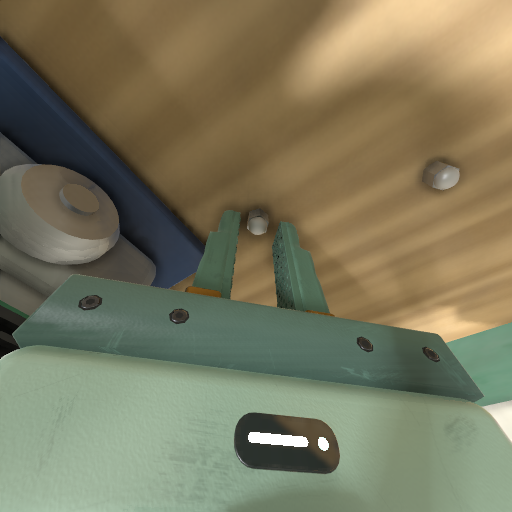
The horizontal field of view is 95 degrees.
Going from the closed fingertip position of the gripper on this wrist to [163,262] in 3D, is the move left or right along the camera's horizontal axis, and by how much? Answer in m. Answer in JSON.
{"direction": "left", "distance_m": 0.068}

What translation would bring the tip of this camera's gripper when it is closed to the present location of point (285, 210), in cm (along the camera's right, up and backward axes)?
(2.0, 1.4, -0.9)

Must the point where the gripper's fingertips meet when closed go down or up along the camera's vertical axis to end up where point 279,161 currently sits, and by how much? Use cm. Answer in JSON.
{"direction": "up", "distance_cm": 4.0}

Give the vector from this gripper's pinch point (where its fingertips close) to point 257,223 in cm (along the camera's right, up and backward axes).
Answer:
(0.0, 0.4, 0.3)

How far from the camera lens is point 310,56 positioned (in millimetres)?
114

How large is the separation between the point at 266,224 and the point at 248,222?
0.039ft

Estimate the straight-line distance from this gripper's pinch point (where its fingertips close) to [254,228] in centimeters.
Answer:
0.2

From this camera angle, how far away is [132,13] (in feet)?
0.347

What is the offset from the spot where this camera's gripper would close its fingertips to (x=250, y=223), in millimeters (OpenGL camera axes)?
(-4, 4, 1)

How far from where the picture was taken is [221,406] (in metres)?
0.044

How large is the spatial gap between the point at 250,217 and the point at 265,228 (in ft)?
0.040

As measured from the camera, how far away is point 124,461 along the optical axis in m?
0.035

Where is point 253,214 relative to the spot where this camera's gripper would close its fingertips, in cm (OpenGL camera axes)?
(-0.2, 1.1, -0.3)

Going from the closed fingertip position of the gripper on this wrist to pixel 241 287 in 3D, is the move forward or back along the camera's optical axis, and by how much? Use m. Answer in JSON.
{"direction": "forward", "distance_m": 0.050}

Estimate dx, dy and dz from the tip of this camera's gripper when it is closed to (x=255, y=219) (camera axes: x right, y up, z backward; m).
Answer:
(-0.001, 0.007, 0.002)

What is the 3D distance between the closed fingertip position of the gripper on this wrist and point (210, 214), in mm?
36

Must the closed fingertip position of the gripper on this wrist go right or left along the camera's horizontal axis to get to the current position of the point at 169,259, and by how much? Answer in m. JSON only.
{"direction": "left", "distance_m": 0.063}

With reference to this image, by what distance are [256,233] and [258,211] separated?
0.050 ft

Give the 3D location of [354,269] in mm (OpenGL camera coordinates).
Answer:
(80, -11, -190)

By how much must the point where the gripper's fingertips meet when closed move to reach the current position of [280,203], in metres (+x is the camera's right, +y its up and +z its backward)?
(0.016, 0.018, -0.006)
